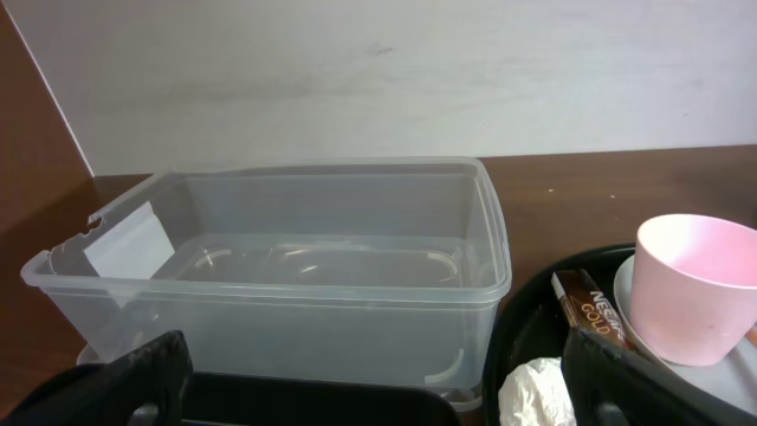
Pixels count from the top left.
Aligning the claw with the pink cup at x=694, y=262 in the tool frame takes 223 mm right and 76 mm down.
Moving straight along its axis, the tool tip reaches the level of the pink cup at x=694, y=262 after 156 mm.
